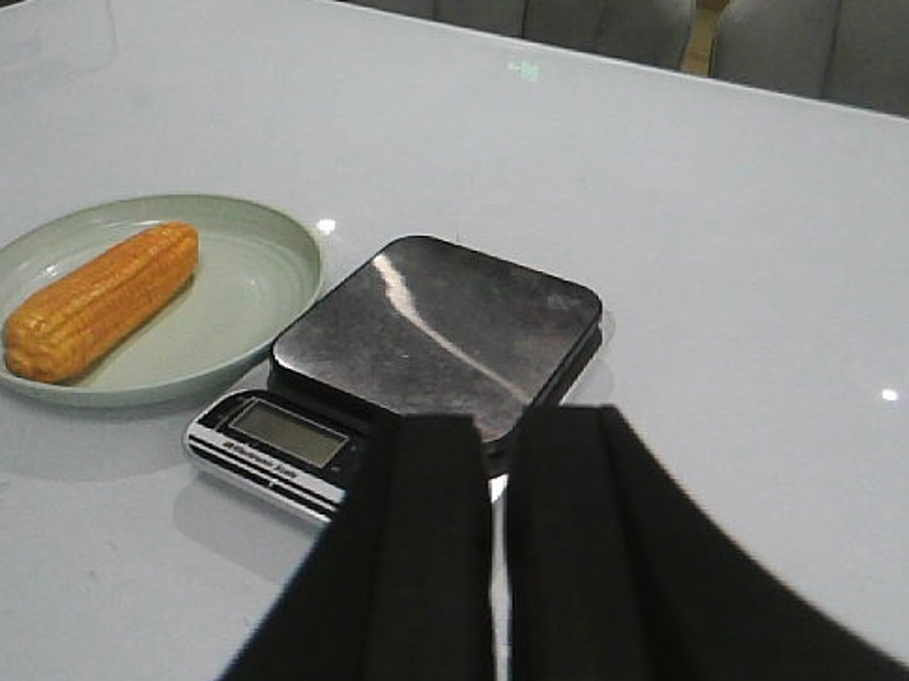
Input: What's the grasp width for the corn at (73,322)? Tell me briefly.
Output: Approximately 0.04 meters.
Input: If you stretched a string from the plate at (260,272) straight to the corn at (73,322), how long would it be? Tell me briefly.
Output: 0.12 meters or so.
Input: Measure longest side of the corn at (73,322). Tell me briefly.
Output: Looks like 0.12 meters.
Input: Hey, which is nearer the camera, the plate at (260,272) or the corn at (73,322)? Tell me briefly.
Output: the corn
